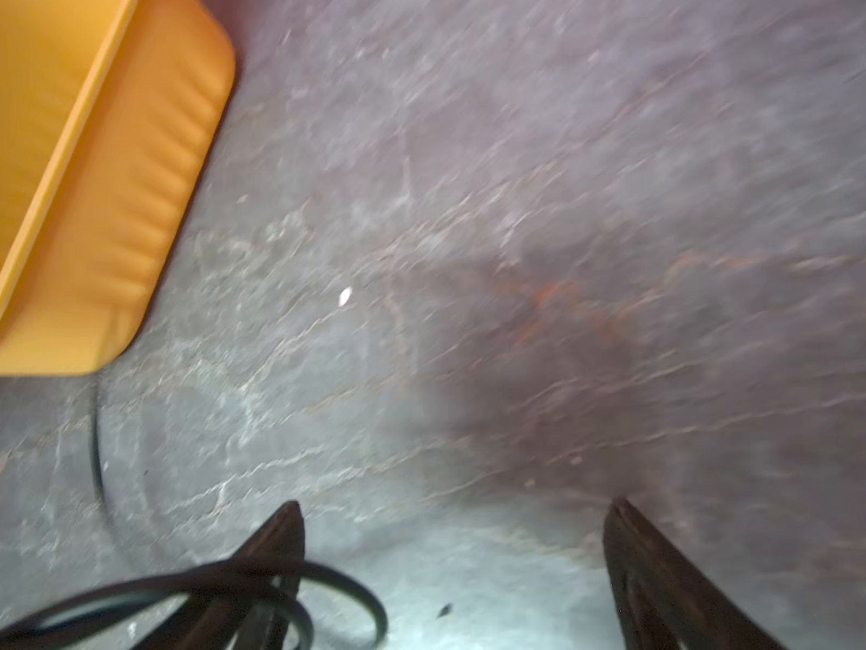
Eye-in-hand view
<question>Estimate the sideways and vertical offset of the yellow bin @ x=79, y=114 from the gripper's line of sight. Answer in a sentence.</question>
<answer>To point right at the yellow bin, I need to shift 0.165 m left and 0.089 m up.</answer>
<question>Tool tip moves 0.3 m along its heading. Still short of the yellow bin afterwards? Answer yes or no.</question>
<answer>No</answer>
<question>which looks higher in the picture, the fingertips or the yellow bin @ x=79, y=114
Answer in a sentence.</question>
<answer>The yellow bin @ x=79, y=114 is higher in the picture.</answer>
